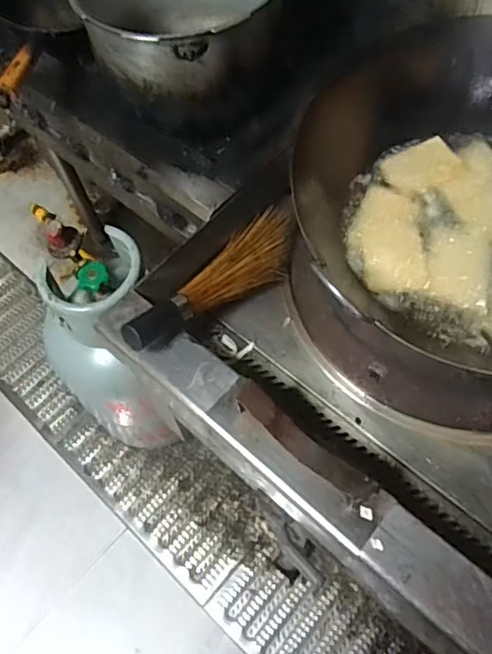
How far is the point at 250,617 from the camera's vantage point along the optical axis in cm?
131.5

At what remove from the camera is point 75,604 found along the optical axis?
4.407 feet

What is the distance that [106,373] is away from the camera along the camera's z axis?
1.175 m

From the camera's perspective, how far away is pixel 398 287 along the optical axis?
70.8cm

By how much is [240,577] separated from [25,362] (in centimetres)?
86.9

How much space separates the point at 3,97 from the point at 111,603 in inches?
44.21

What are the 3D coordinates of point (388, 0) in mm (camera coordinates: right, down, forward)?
(284, -653, 1115)

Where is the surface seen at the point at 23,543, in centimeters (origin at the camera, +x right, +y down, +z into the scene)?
(-55.5, 53.9, 140.5)

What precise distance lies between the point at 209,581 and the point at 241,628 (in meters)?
0.122

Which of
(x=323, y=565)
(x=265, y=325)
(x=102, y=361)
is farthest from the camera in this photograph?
(x=323, y=565)

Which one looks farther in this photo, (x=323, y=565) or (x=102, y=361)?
(x=323, y=565)

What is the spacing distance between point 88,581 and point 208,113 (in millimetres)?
1117

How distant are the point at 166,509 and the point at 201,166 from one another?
89.7 cm

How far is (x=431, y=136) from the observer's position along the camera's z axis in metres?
0.827

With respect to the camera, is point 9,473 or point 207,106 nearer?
point 207,106

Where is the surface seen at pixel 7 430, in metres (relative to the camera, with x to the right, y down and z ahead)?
(-0.665, 0.287, 1.558)

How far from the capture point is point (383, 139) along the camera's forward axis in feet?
2.688

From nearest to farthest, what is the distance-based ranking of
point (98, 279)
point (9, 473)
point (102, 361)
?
point (98, 279) < point (102, 361) < point (9, 473)

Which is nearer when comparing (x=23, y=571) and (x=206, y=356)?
(x=206, y=356)

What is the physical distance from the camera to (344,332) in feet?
2.477

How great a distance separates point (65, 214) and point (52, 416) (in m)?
0.743

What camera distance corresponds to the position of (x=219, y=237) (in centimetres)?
86.8

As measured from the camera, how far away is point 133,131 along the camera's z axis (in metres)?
0.933
